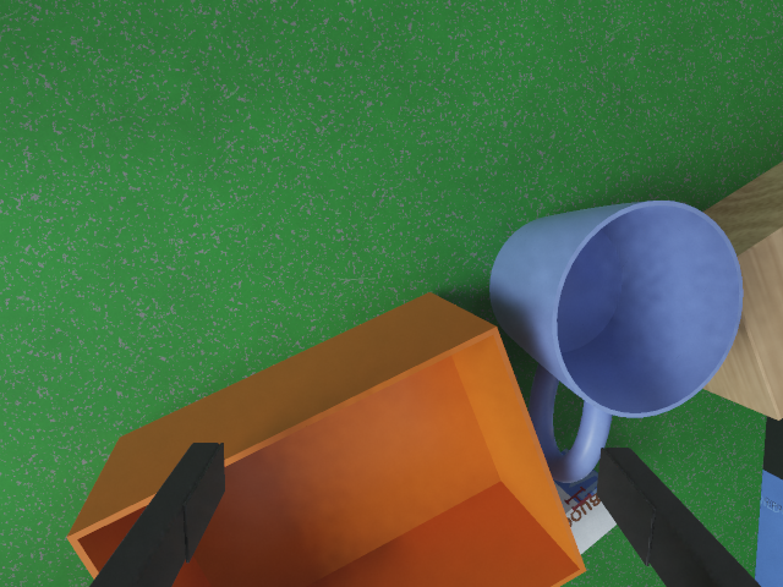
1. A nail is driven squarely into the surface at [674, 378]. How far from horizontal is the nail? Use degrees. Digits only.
5
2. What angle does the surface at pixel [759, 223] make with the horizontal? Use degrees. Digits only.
90
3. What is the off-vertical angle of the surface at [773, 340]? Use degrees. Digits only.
90
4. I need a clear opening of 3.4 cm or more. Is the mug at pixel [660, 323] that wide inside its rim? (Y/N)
Y
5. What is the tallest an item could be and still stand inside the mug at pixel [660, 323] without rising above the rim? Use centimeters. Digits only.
5.5
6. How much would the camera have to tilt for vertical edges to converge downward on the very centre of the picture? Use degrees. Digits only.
17
